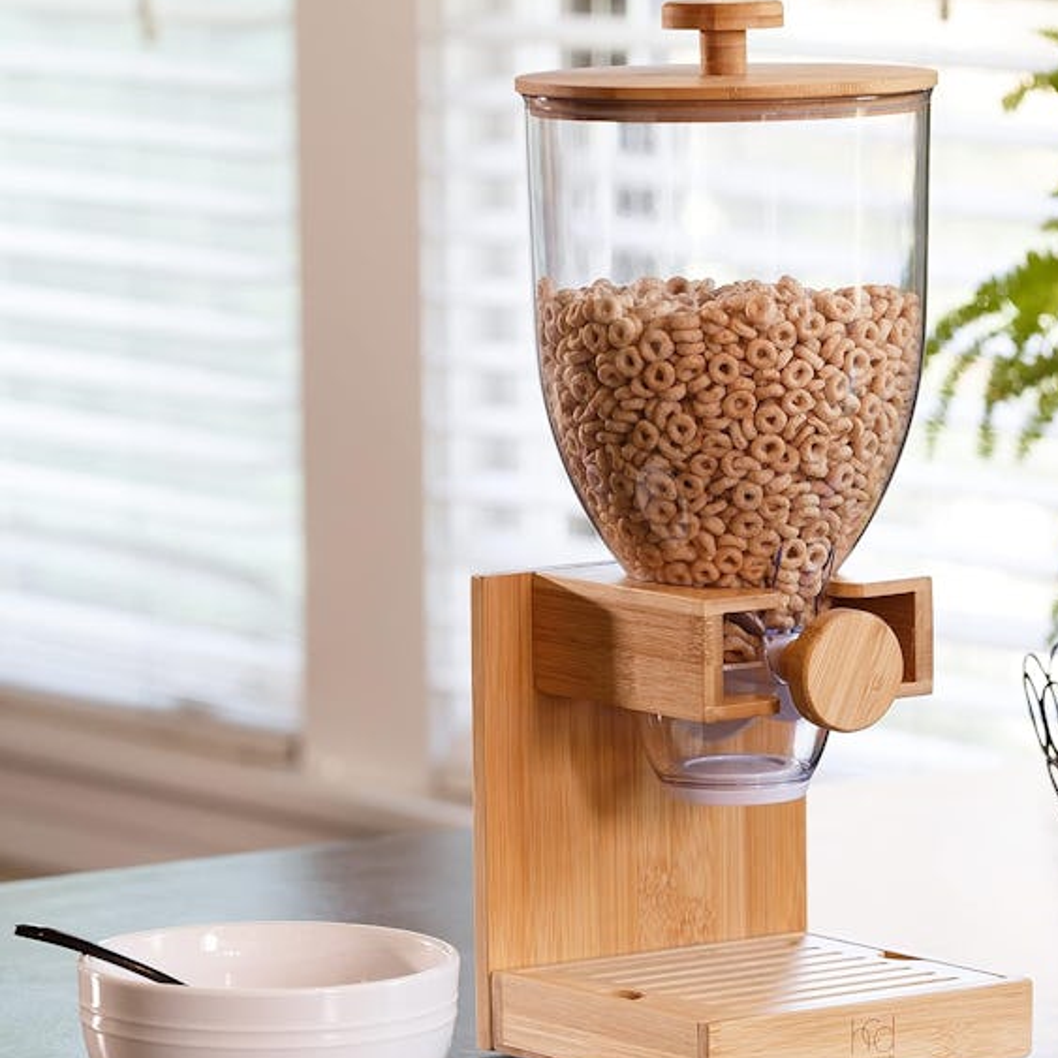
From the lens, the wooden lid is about 1.72m away.
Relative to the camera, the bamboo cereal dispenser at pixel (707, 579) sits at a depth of 1.75m.
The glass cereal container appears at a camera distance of 1.70m.
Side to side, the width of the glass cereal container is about 0.14m.
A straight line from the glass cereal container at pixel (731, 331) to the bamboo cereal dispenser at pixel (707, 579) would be 0.10m long.
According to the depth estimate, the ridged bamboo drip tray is 1.70m from the camera.
